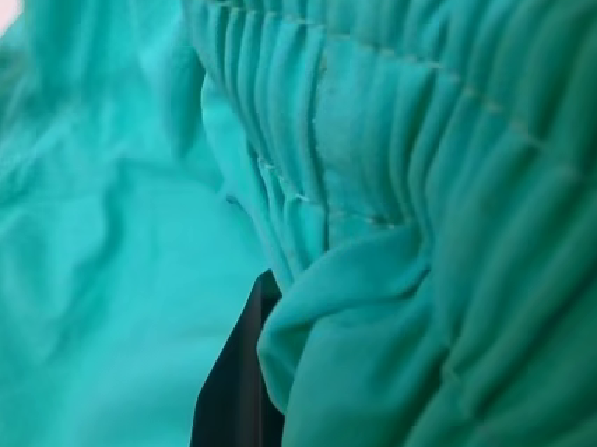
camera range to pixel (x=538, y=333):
8 centimetres
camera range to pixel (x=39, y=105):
22 centimetres
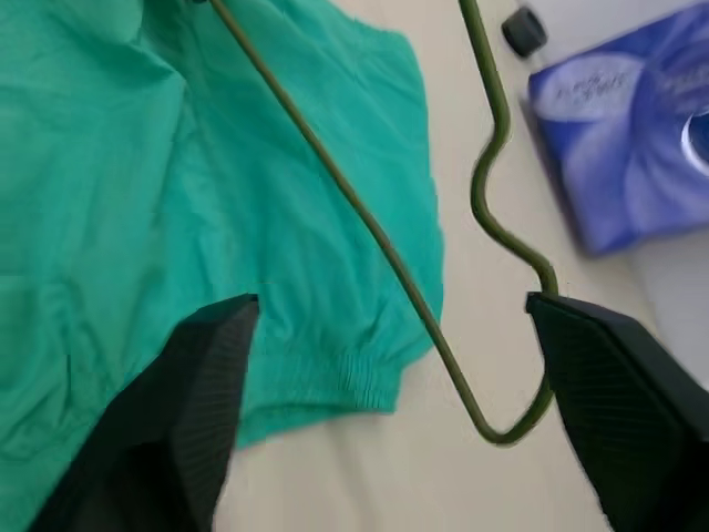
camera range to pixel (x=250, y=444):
21 centimetres
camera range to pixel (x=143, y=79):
21 centimetres
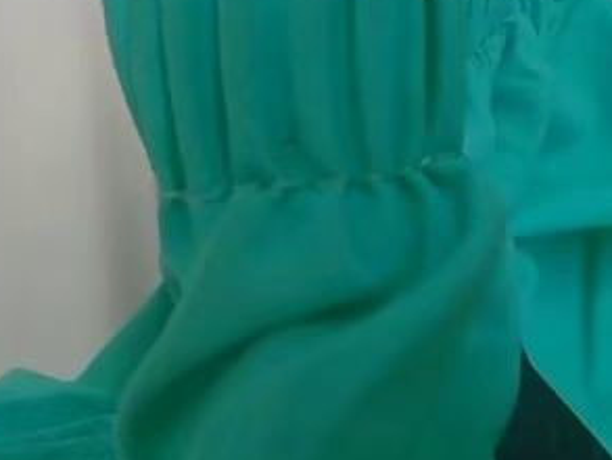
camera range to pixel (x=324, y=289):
6 centimetres
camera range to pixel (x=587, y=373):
11 centimetres
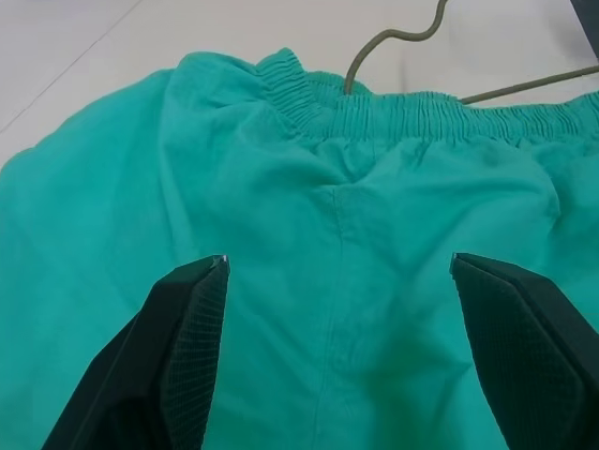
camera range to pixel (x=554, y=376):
6 centimetres
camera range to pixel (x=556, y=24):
35 centimetres
